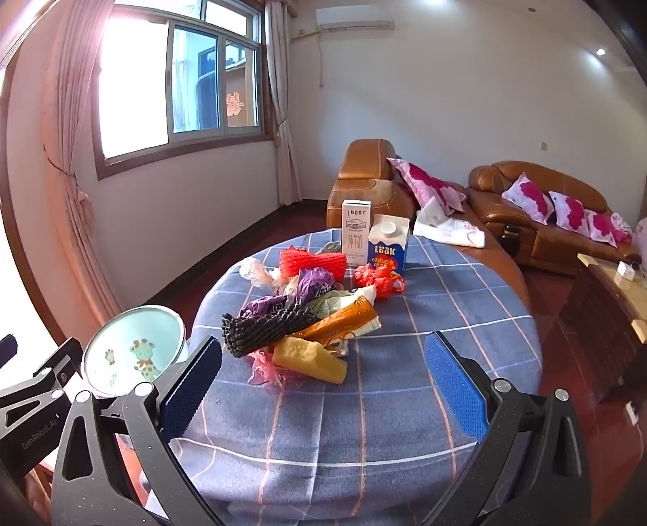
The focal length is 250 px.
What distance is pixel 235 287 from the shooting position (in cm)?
43.8

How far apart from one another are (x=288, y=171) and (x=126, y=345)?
2.40 m

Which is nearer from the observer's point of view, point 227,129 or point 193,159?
point 193,159

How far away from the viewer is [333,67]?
2060 millimetres

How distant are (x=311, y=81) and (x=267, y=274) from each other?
268.6 centimetres

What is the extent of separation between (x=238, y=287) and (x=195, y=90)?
1.75 m

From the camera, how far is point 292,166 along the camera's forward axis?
2509 mm

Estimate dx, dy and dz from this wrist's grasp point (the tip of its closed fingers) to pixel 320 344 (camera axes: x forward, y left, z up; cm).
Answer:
(14.3, 0.0, -5.3)

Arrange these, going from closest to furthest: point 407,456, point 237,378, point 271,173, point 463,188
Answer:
point 407,456
point 237,378
point 463,188
point 271,173

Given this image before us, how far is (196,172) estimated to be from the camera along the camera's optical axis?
1.47m

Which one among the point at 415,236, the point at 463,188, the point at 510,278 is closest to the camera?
the point at 415,236

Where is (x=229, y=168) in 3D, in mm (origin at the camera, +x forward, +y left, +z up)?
(1797, 717, 772)

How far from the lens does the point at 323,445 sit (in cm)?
19.2

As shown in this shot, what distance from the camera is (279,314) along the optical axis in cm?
30.6

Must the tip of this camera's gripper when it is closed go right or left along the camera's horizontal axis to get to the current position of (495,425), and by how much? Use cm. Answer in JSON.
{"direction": "right", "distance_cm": 4.8}

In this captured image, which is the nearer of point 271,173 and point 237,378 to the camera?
point 237,378

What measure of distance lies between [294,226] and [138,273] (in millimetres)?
1622

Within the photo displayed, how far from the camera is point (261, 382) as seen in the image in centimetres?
26.4

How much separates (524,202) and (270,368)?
228.2 centimetres

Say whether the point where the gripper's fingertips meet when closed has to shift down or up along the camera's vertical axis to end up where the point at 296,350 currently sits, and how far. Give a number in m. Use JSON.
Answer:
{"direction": "down", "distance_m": 0.055}

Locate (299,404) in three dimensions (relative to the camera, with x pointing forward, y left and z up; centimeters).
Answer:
(24.0, 2.2, -15.0)

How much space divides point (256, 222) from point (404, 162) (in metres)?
1.46

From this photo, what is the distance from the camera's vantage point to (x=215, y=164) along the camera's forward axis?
5.331 ft

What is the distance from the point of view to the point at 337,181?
137.2 centimetres

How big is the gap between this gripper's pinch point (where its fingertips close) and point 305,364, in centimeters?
14.2

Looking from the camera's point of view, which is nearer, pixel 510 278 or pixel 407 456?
pixel 407 456
